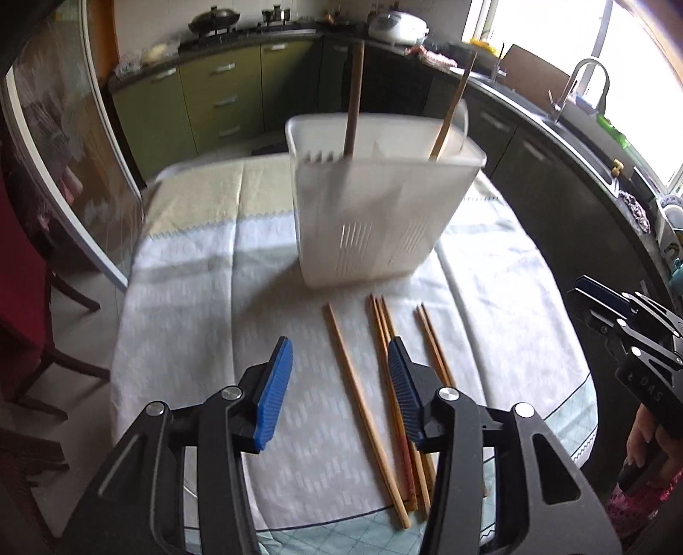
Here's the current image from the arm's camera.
**Estimate the camera's range to pixel [174, 218]. Tell me briefly.**
Roughly 0.310 metres from the viewpoint.

**Check if pixel [156, 334] is closer to camera than pixel [368, 453]. Reply YES or NO.**
NO.

**What is the true 3D distance from the white plastic utensil holder located at [376, 205] to pixel [480, 128]? Tell me briefly.**
approx 0.886 metres

